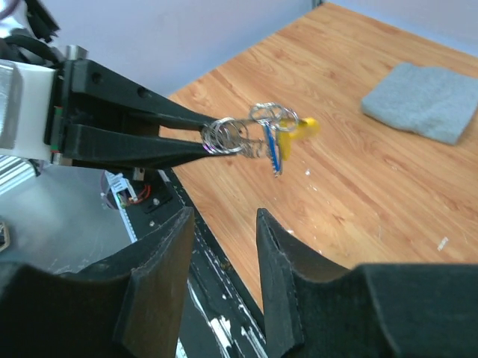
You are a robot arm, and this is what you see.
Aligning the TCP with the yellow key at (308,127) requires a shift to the right.
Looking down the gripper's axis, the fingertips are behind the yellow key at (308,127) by 8 centimeters.
